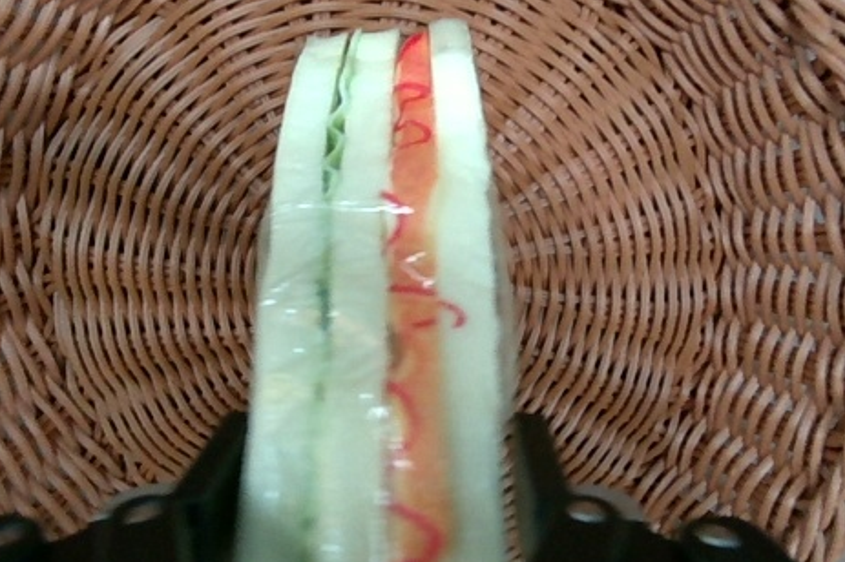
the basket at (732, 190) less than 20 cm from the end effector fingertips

yes

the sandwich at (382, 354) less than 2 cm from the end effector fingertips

no

